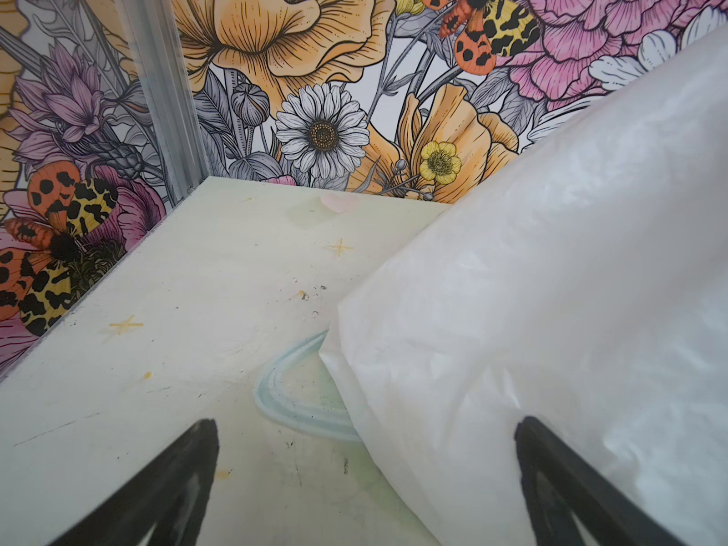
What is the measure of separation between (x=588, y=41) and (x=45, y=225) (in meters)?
0.575

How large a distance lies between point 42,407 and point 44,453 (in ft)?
0.104

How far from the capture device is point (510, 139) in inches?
15.92

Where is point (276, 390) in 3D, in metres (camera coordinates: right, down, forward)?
(-0.061, 0.076, 0.218)

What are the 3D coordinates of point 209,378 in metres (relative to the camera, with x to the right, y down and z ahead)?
(-0.109, 0.069, 0.220)

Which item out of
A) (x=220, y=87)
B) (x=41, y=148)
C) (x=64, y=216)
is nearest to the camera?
(x=41, y=148)

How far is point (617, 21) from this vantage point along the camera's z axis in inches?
12.68

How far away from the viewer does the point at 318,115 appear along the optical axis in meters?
0.409

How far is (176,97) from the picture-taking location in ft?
1.234

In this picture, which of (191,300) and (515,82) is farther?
(515,82)

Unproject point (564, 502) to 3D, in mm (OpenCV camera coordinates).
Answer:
(47, 50, 73)

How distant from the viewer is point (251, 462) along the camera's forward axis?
185mm

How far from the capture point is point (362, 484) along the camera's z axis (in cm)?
18.2

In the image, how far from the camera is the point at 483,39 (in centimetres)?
34.2

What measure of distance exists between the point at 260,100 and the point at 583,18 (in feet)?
1.277

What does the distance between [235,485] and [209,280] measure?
168 mm

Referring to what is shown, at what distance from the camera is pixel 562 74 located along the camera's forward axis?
14.00 inches

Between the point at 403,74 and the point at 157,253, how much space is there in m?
0.336

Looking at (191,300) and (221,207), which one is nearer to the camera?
(191,300)

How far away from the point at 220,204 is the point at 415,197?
272 mm

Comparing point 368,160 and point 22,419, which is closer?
point 22,419

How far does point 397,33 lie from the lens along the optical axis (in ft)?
1.136

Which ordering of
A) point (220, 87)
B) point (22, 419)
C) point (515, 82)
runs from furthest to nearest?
point (220, 87)
point (515, 82)
point (22, 419)
